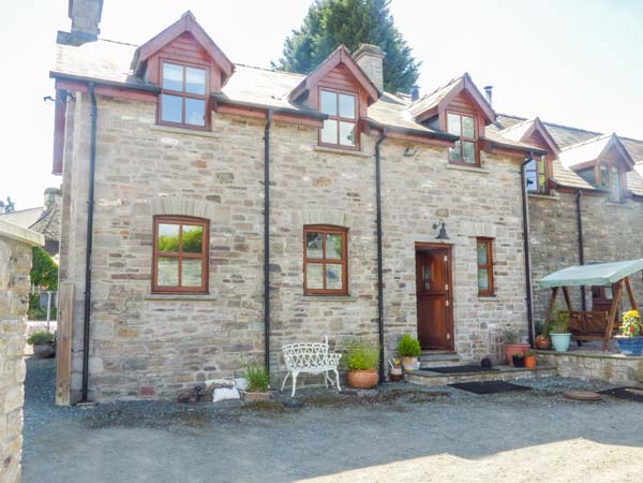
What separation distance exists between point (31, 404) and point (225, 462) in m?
4.97

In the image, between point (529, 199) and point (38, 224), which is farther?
point (38, 224)

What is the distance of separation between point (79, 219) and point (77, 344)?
215cm

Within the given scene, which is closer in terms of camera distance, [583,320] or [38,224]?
[583,320]

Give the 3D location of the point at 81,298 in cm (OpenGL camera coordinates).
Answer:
(-415, -99, -939)

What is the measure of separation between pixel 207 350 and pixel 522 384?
658 centimetres

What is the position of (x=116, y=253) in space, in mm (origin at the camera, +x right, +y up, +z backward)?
(-3694, -222, -9758)

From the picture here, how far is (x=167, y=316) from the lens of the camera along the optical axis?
995 centimetres

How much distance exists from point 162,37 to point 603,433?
997 cm

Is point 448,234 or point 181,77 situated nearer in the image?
point 181,77

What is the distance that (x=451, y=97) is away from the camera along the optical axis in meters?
13.3

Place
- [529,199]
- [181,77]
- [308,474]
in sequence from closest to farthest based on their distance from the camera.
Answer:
[308,474] < [181,77] < [529,199]

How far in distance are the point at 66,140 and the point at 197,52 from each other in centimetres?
323

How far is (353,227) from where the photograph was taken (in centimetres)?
1183

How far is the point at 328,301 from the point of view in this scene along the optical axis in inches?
448

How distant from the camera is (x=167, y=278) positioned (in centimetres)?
1018

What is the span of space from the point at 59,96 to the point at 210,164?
3638 mm

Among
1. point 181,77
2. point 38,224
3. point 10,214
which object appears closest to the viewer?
point 181,77

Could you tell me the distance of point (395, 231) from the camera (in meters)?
12.3

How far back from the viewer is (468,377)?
11586mm

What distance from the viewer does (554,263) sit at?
15.6 m

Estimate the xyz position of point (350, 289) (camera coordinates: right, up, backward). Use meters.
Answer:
(0.63, -1.03, -11.67)

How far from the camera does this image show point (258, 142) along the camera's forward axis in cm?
1119
